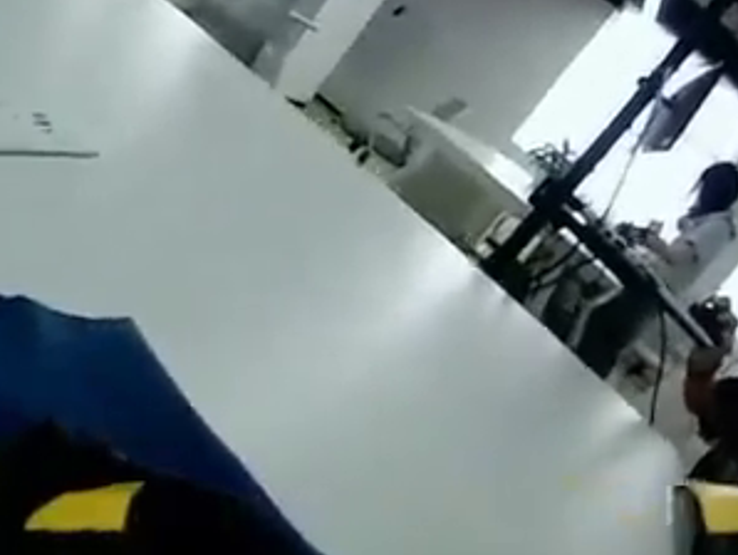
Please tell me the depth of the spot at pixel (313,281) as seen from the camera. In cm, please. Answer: about 36.2 cm
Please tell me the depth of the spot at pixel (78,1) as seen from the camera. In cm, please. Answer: about 53.0 cm
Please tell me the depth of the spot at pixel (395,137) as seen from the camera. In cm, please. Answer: about 306.5 cm
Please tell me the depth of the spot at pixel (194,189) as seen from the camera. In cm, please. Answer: about 35.9 cm
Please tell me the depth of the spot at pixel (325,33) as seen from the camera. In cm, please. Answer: about 413.3 cm
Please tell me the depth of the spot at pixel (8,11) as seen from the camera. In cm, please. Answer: about 37.8 cm
